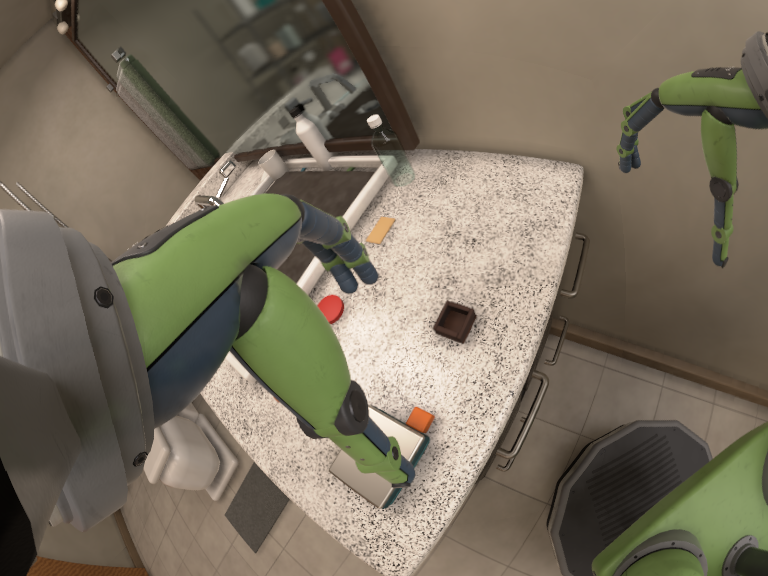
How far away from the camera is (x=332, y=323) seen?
1.875 feet

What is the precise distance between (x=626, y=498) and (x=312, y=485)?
3.051ft

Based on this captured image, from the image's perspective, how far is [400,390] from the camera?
17.81 inches

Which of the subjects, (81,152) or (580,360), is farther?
(81,152)

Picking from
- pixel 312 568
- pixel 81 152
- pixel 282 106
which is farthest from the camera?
pixel 81 152

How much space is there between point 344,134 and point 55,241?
825 mm

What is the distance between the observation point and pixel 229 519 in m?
1.28

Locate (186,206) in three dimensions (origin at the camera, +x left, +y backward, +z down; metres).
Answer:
(0.822, -1.068, -0.339)

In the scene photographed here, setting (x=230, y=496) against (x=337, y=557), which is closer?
(x=337, y=557)

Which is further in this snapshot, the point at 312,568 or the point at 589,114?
the point at 312,568

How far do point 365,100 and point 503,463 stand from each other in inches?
51.00

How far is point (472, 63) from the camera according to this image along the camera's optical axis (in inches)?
17.95

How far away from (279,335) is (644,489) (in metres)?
1.14

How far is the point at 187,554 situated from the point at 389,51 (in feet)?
9.16

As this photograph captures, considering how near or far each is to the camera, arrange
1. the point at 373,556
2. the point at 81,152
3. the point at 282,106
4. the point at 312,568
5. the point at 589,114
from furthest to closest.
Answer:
the point at 81,152
the point at 312,568
the point at 282,106
the point at 589,114
the point at 373,556

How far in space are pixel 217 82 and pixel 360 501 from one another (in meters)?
1.16

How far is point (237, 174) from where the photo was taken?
1.21 meters

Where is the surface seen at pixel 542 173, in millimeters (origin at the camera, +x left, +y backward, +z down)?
(-328, -548, -237)

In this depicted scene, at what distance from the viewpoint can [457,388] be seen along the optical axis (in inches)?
16.47

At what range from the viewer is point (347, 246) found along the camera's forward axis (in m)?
0.19

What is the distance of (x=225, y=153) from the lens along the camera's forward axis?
1200 millimetres

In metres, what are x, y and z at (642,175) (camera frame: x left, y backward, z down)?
(-0.518, -0.433, -0.225)

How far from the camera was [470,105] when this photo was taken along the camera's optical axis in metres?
0.55
